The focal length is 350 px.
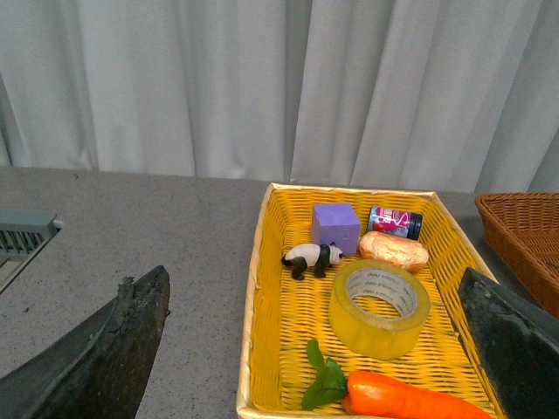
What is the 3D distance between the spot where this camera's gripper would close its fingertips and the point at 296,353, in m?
0.315

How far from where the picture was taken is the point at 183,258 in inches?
20.38

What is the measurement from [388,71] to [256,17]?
237 millimetres

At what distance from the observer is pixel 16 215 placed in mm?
583

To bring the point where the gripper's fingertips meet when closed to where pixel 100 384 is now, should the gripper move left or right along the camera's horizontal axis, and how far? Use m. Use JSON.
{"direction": "left", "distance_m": 0.045}

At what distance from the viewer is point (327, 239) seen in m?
0.500

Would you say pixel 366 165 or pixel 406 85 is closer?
pixel 406 85

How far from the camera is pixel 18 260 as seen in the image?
0.586 meters

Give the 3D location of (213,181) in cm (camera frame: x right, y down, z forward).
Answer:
(-13.5, -7.0, 71.9)

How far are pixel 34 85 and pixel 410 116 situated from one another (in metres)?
0.693

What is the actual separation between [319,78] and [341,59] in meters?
0.049

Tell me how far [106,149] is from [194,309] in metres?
0.442

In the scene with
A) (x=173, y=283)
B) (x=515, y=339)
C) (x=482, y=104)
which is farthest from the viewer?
(x=482, y=104)

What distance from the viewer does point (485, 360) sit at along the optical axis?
0.088 meters

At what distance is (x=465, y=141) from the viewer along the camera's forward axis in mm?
674

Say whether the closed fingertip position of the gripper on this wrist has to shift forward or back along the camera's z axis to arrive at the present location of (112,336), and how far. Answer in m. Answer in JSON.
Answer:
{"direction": "back", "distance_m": 0.032}

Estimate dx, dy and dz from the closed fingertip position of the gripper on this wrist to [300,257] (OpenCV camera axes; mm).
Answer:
(18, 38, 369)

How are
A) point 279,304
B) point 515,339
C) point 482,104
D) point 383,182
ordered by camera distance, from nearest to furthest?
point 515,339
point 279,304
point 482,104
point 383,182

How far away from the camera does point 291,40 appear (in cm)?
59.3

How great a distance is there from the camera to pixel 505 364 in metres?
0.082

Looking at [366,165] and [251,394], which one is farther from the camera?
[366,165]

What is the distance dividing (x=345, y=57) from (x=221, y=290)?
0.440 meters

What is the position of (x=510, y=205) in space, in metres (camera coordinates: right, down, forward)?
(0.400, -0.017, 0.597)

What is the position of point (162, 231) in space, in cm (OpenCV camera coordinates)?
(-19.0, 2.7, 57.1)

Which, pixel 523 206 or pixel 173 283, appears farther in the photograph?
pixel 523 206

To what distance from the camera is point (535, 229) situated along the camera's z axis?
60.5cm

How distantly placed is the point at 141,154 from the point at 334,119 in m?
0.391
